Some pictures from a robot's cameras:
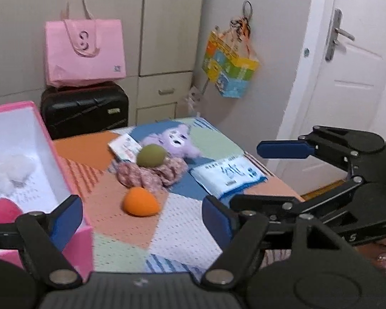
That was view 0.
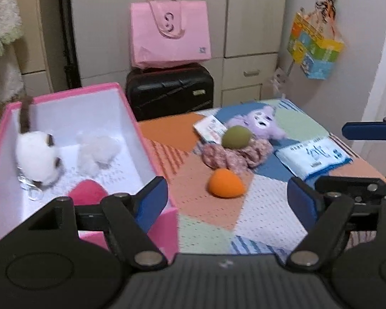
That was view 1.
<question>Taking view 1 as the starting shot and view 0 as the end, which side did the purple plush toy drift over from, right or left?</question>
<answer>Right.</answer>
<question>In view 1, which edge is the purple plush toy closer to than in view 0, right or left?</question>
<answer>Right.</answer>
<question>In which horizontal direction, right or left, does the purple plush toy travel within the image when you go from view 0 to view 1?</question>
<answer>Right.</answer>
